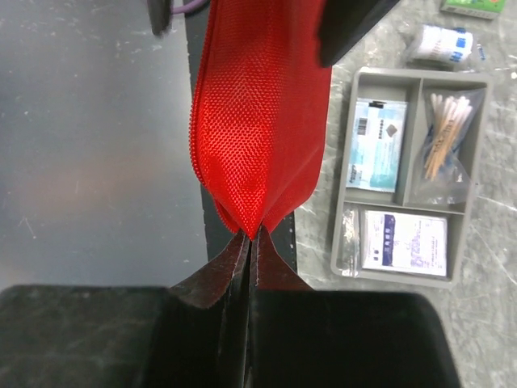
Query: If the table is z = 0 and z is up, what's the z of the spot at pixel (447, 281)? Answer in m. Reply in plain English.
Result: Its height is 0.035 m.
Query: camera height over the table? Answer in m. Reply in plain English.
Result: The camera is at 0.398 m.
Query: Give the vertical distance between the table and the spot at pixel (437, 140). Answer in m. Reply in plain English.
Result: It's 0.020 m up.
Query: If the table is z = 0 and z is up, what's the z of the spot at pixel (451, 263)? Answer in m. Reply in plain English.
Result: Its height is 0.032 m.
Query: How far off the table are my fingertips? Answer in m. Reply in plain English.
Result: The drop is 0.254 m.
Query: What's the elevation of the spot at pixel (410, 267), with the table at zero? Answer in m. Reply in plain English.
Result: Its height is 0.039 m.
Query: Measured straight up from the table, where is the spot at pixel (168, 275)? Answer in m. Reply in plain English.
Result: It's 0.000 m up.
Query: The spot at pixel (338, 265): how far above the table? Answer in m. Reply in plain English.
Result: It's 0.031 m up.
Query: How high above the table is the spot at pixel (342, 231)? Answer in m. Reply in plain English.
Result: It's 0.025 m up.
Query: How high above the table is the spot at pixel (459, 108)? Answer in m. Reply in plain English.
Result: Its height is 0.027 m.
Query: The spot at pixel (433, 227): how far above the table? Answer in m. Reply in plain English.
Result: It's 0.025 m up.
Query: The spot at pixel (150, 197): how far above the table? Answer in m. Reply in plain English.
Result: Its height is 0.000 m.
